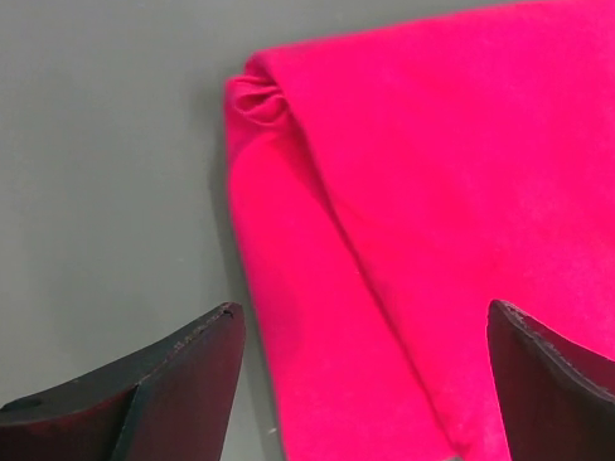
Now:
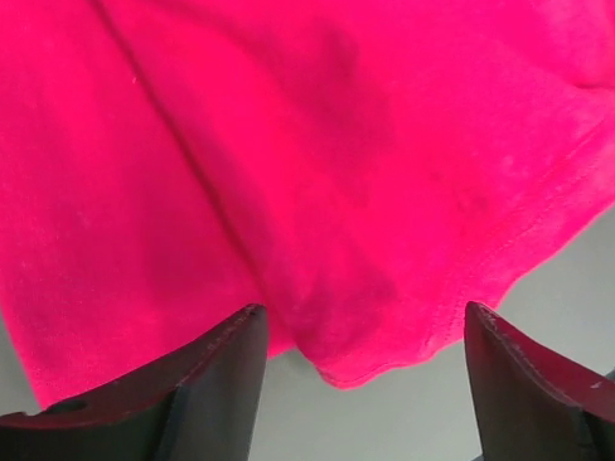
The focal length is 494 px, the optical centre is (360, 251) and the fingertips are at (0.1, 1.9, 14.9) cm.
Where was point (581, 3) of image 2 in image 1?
out of view
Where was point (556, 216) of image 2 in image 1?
out of view
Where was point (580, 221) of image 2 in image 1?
out of view
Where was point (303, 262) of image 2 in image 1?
[465, 392]
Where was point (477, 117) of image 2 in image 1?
[585, 292]
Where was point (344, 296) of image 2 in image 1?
[494, 417]
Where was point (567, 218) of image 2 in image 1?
out of view
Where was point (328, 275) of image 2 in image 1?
[483, 402]
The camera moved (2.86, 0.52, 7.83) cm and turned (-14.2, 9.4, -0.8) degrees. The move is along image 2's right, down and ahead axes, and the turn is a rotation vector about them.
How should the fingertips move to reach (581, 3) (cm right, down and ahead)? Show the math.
In image 1: out of view, so can't triangulate
Depth ≈ 18.0 cm
Right of the camera ≈ 8.2 cm
Down from the camera ≈ -9.2 cm
From the fingertips = (right, down, depth) - fingertips = (8.2, -9.2, 18.0) - (0.1, 1.9, 14.9) = (8.1, -11.1, 3.1) cm
If I closed now, would that point be between the fingertips? no
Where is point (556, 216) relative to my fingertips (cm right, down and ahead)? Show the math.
In image 1: out of view, so can't triangulate
Depth ≈ 17.0 cm
Right of the camera = (x - centre x) * depth / focal length = (556 - 360) * 17.0 / 494 = 6.7 cm
Down from the camera = (y - centre y) * depth / focal length = (216 - 251) * 17.0 / 494 = -1.2 cm
From the fingertips = (right, down, depth) - fingertips = (6.7, -1.2, 17.0) - (0.1, 1.9, 14.9) = (6.6, -3.1, 2.1) cm
If I closed now, would that point be between the fingertips? no
